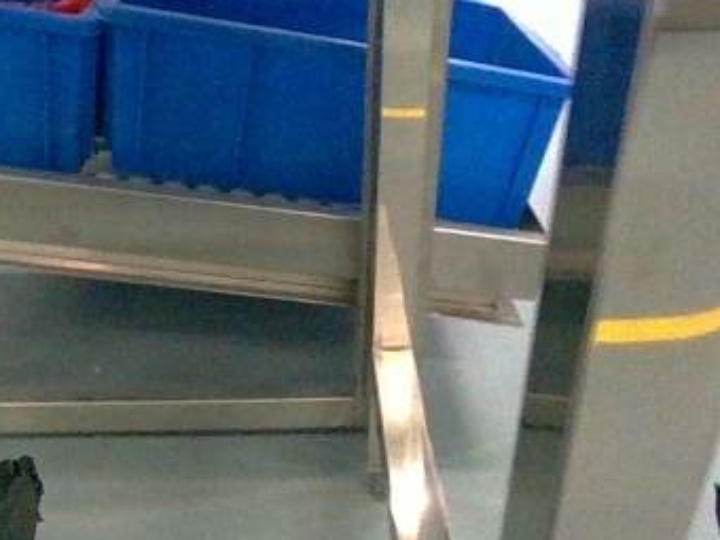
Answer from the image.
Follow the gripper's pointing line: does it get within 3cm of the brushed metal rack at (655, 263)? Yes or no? No
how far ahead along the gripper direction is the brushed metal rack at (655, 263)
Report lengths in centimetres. Close to 8.3cm.
